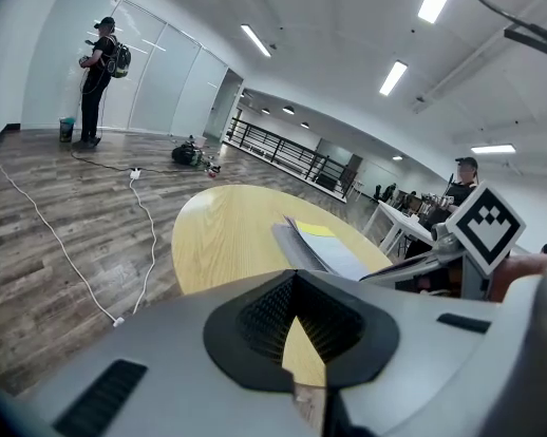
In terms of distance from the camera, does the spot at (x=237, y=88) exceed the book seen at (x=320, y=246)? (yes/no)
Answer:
yes
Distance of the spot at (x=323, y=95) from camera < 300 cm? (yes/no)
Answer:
no
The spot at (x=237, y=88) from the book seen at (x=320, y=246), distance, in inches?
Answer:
roughly 237.5 in
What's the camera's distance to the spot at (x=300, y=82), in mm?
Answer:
roughly 3747 mm
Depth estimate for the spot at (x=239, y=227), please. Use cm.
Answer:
roughly 31.9 cm
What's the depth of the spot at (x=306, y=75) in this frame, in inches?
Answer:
roughly 140.3 in
